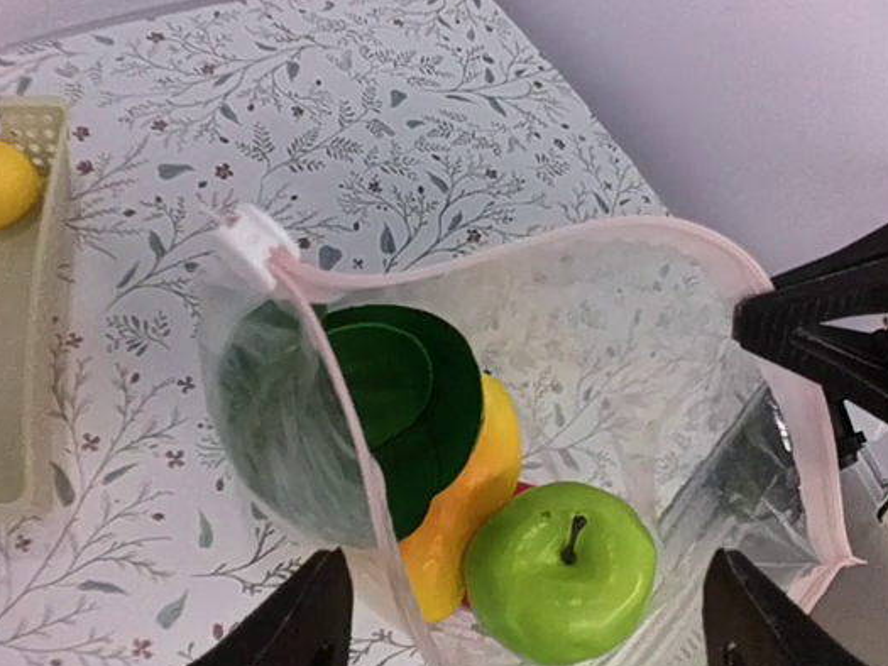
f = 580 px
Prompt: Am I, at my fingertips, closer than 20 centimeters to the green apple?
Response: Yep

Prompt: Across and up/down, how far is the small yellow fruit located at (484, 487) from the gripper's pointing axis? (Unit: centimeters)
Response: 1.8 centimeters left; 8.4 centimeters down

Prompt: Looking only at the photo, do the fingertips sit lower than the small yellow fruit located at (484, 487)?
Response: Yep

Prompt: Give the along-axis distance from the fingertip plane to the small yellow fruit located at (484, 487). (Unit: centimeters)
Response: 10.8 centimeters

